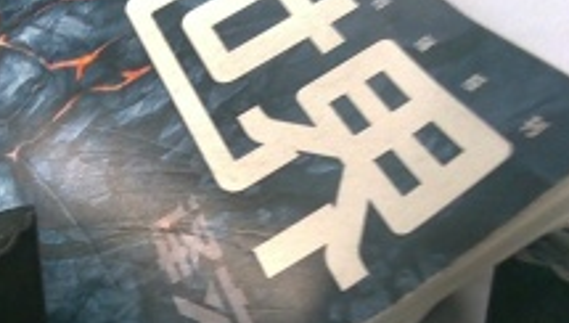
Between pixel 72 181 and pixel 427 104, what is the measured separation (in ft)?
0.20

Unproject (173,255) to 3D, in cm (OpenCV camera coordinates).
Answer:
(-1.9, 1.6, 9.7)

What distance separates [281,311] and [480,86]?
49 mm

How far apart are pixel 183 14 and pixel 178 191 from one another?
0.166ft

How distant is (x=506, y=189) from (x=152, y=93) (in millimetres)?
73

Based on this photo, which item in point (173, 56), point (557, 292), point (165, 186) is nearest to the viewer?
point (557, 292)

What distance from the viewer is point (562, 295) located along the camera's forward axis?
76 millimetres

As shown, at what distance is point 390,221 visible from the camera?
98 millimetres

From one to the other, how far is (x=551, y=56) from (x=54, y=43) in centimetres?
11.5

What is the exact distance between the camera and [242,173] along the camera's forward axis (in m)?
0.11

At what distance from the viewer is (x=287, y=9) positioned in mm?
125

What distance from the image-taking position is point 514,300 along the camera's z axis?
8.5 centimetres

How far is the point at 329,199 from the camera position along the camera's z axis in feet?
0.35

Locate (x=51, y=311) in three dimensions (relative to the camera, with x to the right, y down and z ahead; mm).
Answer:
(-37, 24, 86)

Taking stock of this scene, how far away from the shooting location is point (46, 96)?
128 millimetres

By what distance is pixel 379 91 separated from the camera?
10.4cm

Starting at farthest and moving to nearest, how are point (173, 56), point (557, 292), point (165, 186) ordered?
point (173, 56), point (165, 186), point (557, 292)

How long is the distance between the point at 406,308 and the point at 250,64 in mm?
60

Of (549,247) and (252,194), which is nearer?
(549,247)

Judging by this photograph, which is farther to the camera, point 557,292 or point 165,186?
point 165,186

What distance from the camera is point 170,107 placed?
12.1 centimetres

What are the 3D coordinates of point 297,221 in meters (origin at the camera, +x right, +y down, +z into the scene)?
(0.002, 0.011, 0.105)

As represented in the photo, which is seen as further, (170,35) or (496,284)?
(170,35)
